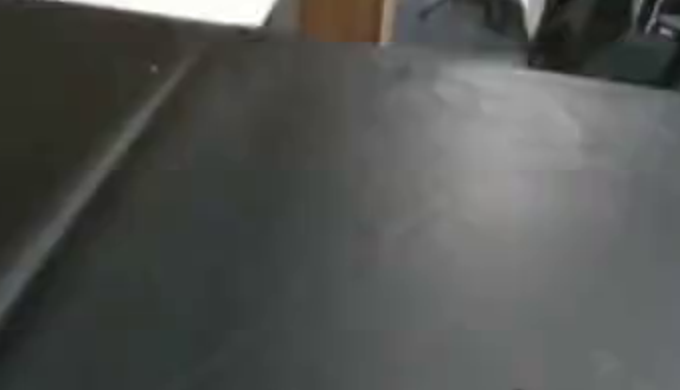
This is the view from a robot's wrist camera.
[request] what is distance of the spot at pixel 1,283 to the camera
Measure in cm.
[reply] It's 28.6 centimetres away.
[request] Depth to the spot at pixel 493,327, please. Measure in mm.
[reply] Close to 293 millimetres.
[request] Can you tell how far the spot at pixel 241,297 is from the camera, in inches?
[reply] Maybe 11.6 inches.
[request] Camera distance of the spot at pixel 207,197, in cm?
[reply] Looks like 36.0 centimetres.
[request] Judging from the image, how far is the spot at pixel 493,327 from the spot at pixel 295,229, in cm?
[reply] They're about 11.3 centimetres apart.
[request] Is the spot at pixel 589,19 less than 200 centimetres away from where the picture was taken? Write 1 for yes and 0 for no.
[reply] 1
